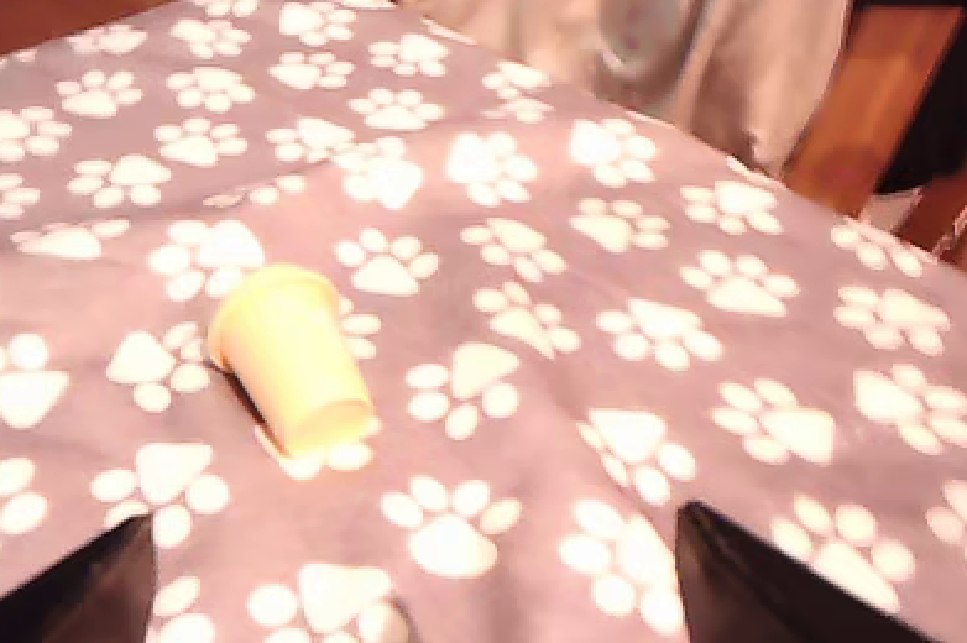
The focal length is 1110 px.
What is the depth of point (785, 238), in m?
0.372
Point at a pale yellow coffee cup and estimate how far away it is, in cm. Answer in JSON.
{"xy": [273, 337], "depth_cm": 27.5}
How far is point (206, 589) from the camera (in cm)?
24.3
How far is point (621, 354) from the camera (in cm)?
32.0
